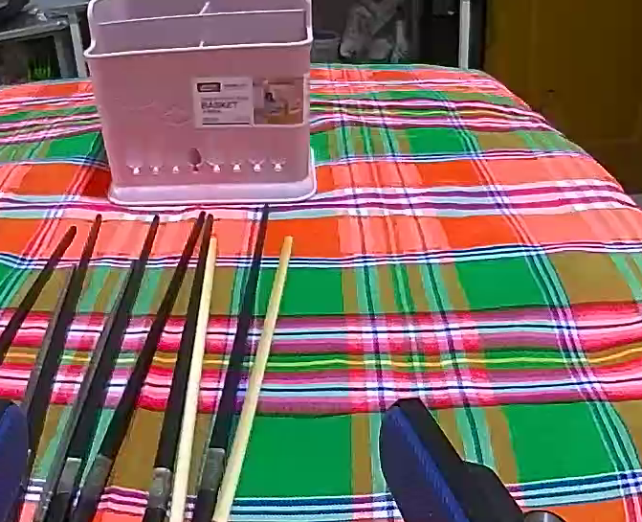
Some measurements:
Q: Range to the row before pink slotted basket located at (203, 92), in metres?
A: Roughly 0.36 m.
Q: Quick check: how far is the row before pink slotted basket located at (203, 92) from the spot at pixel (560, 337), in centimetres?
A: Roughly 26 cm.
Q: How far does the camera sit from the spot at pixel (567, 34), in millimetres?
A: Roughly 1625 mm.
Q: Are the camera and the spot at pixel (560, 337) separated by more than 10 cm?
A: Yes.
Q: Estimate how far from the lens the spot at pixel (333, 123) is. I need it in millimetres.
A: Roughly 496 mm.
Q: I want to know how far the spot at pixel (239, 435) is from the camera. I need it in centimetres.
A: Roughly 23 cm.
